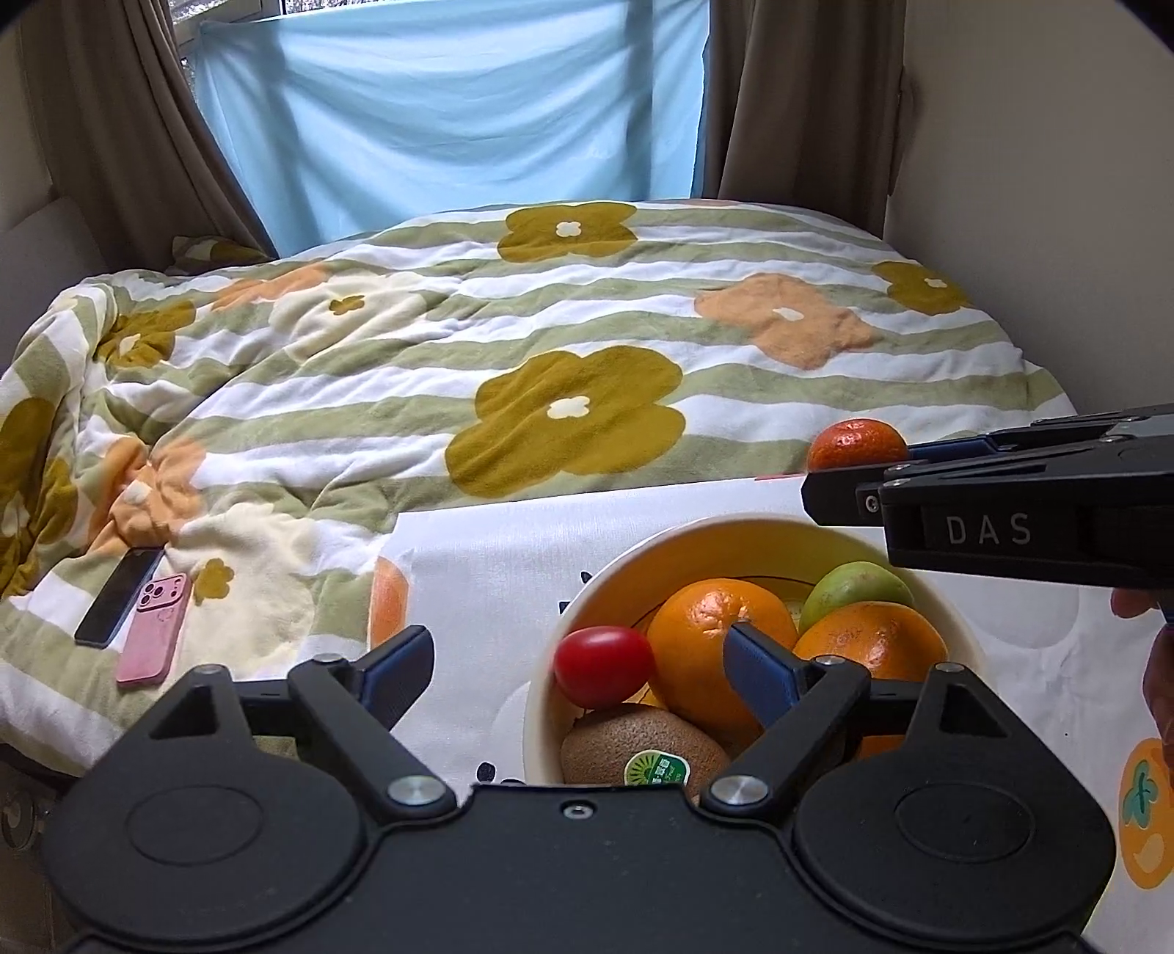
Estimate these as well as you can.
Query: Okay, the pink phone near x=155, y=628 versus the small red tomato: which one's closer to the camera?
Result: The small red tomato
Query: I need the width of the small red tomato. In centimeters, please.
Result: About 3.6 cm
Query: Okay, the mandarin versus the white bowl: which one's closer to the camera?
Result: The mandarin
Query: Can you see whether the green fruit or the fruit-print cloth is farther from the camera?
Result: The fruit-print cloth
